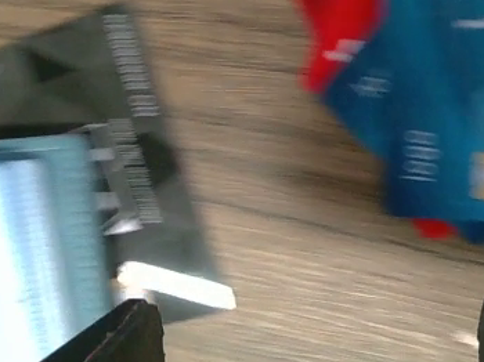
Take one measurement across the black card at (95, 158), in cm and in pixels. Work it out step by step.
Physical size ≈ 7.6 cm
Endpoints: (47, 30), (147, 294)
Size in the image = √((147 − 47)² + (294 − 30)²) = 282 px
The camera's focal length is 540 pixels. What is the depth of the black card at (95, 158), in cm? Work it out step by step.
Distance from the camera = focal length × physical size / size in the image = 540 × 7.6 / 282 = 14.6 cm
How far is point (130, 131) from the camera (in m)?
0.14
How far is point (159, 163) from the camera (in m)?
0.14
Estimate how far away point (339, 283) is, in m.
0.14
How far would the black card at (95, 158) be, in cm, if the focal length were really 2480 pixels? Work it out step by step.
Distance from the camera = focal length × physical size / size in the image = 2480 × 7.6 / 282 = 66.8 cm
